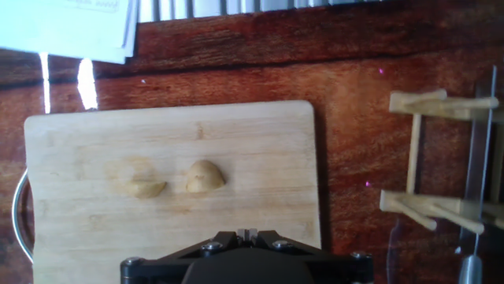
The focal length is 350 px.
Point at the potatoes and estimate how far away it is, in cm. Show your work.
Position in the image: (204, 176)
Edges: (187, 175), (222, 175)
Apparent size = 222 - 187 = 35 px
Real size ≈ 3.9 cm
Distance = focal length * real size / apparent size = 350 * 3.9 / 35 = 39.0 cm
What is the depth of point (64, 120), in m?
0.411
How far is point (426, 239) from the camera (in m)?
0.416
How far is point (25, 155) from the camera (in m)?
0.429
